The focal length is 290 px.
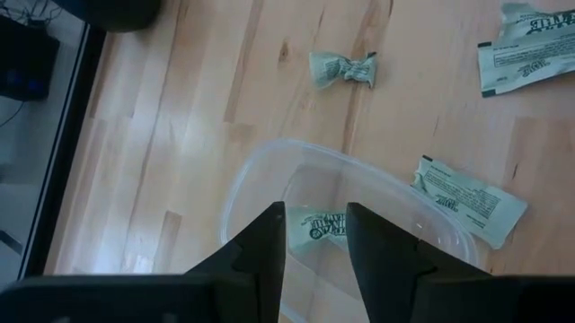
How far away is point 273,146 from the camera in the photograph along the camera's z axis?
0.794ft

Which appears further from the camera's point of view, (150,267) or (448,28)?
(150,267)

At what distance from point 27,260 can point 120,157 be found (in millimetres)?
180

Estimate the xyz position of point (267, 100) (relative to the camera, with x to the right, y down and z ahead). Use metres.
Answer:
(-0.020, -0.055, 0.251)

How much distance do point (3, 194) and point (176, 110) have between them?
2.763m

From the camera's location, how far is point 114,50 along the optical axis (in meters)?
0.362

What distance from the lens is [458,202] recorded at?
176mm

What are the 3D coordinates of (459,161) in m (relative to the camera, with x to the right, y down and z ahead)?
(0.107, -0.002, 0.182)

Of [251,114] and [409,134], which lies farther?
[251,114]

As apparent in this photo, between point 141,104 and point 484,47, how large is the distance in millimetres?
323

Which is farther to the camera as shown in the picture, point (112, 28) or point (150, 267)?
point (112, 28)

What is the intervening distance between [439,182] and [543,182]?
0.172ft

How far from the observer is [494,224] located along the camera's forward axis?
0.548 feet

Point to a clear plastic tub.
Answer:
(260, 175)

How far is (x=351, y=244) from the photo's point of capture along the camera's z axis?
97 mm

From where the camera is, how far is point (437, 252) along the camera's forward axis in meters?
0.068

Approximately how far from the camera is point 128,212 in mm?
310

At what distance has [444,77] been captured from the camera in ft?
0.630
